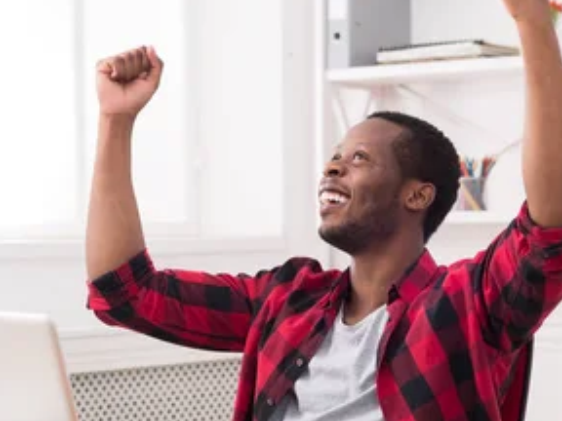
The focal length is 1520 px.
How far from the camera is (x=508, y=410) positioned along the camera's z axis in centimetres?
233

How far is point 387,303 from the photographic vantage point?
232 cm

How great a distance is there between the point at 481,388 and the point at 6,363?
76cm

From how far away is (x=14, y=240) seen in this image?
374 centimetres

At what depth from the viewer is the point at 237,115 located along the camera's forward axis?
4.24 metres

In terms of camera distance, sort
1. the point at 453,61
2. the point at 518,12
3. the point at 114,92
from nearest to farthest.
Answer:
the point at 518,12 < the point at 114,92 < the point at 453,61

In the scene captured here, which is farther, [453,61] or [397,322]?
[453,61]

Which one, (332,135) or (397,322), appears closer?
(397,322)

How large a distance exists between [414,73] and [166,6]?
76 cm

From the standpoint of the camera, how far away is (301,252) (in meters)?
4.22

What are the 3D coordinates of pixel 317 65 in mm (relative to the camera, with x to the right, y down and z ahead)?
(95, -384, 4016)

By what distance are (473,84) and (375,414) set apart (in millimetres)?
2035

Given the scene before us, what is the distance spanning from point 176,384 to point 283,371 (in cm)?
164

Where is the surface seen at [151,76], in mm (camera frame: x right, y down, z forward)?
(-207, -213, 2415)

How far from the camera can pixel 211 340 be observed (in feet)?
8.33

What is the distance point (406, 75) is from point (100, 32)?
82cm

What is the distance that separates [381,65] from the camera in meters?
3.96

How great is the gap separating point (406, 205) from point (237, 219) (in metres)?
1.86

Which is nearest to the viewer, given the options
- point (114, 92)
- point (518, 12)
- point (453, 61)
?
point (518, 12)

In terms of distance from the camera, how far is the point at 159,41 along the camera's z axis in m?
4.20

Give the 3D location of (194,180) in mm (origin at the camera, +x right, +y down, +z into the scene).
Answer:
(-244, -85, 4249)

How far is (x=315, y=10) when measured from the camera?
407 centimetres

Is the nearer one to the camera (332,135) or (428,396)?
(428,396)
